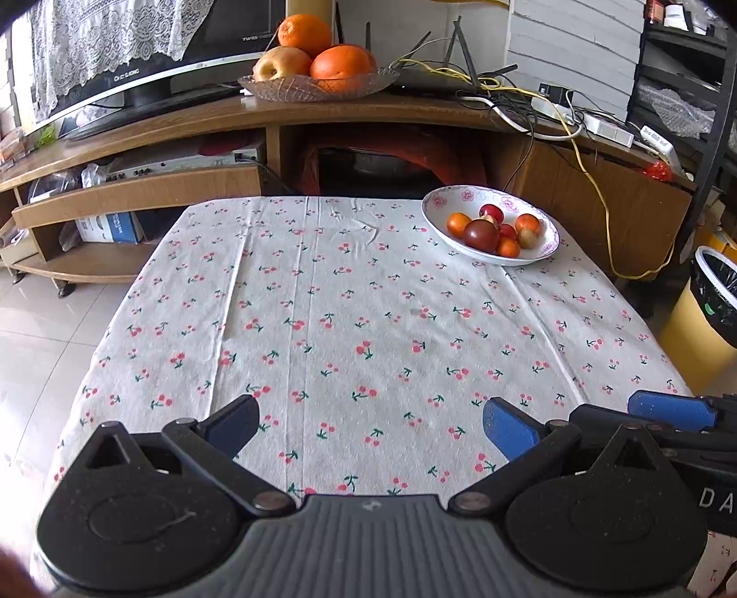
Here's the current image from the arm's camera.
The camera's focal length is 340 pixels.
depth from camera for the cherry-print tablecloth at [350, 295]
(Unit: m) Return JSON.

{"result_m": 0.333}

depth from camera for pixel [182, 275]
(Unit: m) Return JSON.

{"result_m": 0.333}

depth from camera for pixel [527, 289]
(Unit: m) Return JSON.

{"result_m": 0.354}

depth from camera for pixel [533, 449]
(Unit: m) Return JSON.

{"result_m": 0.076}

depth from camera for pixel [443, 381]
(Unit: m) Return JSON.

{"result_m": 0.267}

